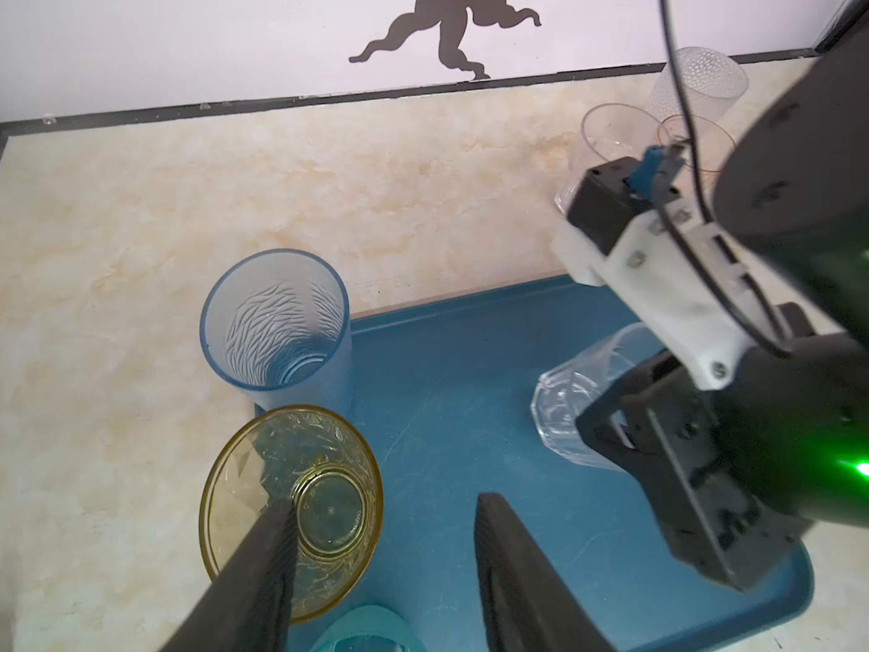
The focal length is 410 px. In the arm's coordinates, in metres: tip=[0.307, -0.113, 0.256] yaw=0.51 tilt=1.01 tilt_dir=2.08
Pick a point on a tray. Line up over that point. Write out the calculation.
Tray: pixel (452, 361)
Where the gripper would land: (376, 537)
Error right in the picture ~ 0.067 m
Error up in the picture ~ 0.130 m
Picture right, in the arm's axes = (cos(yaw), sin(yaw)) = (cos(0.51), sin(0.51)) = (0.873, 0.488)
Picture up, in the arm's axes = (-sin(yaw), cos(yaw)) = (-0.488, 0.873)
Move = error right * picture right + error up * picture up = 0.067 * (0.873, 0.488) + 0.130 * (-0.488, 0.873) = (-0.005, 0.146) m
Target = tip + move = (0.307, -0.113) + (-0.005, 0.146) = (0.302, 0.033) m
Distance to move = sqrt((-0.005)**2 + 0.146**2) = 0.146 m
Lined up before the move (within 0.02 m)? 0.146 >= 0.02, so no
